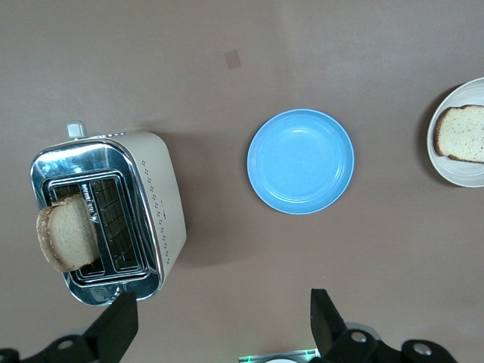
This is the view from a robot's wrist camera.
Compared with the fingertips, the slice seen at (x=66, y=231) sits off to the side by 23 cm to the left.
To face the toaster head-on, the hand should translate 15 cm to the left and 6 cm up.
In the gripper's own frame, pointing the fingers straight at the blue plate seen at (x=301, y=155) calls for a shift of 12 cm to the right and 8 cm up.
